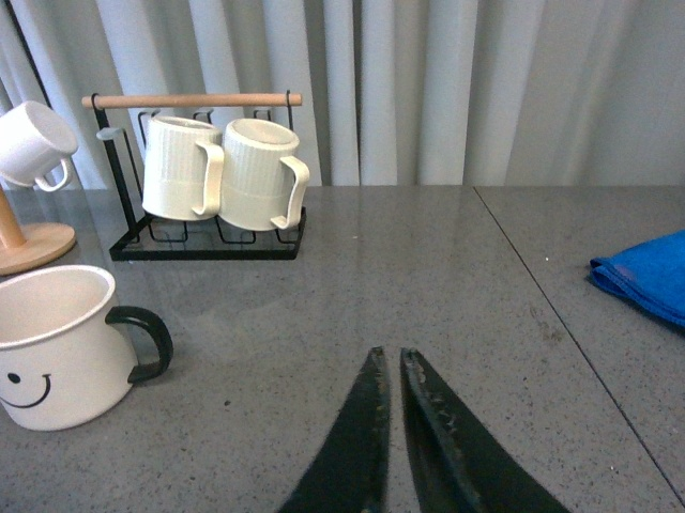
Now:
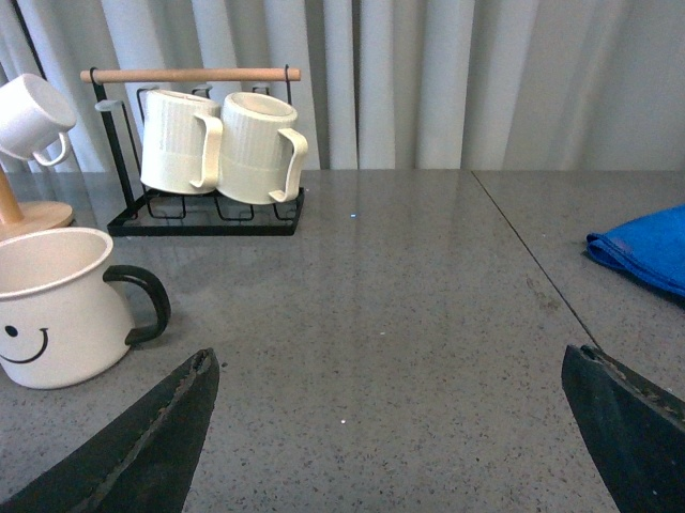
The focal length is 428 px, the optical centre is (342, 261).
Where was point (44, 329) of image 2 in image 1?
[47, 375]
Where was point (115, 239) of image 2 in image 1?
[116, 266]
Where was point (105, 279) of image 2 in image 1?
[107, 321]
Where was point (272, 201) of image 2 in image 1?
[274, 227]
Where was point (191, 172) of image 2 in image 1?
[192, 199]
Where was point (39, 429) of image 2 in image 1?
[42, 474]
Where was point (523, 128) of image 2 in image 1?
[526, 144]
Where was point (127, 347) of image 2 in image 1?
[130, 385]
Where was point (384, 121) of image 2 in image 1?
[386, 137]
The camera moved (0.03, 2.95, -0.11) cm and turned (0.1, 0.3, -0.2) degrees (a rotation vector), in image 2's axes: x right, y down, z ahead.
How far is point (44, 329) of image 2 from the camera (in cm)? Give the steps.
Same point in image 1: (47, 375)
Lens distortion: small
Without the rotation = (47, 375) rotated by (-0.1, -0.3, 0.2) degrees = (43, 375)
Parallax in y = 375 - 329 = 46 px
Pixels from centre = 375 - 261 = 114 px
Depth = (focal length * move down - pixels from centre * move ahead) / parallax = (428 * 2.95 - 114 * (-0.11)) / 46 = (1262.6 - (-12.54)) / 46 = 1275.14 / 46 = 27.7 cm
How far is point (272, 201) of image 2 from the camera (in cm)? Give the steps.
Same point in image 1: (274, 227)
Lens distortion: small
Without the rotation = (274, 227) rotated by (-0.1, -0.3, 0.2) degrees = (272, 227)
Parallax in y = 227 - 201 = 26 px
Pixels from centre = 227 - 261 = -34 px
Depth = (focal length * move down - pixels from centre * move ahead) / parallax = (428 * 2.95 - (-34) * (-0.11)) / 26 = (1262.6 - 3.74) / 26 = 1258.86 / 26 = 48.4 cm
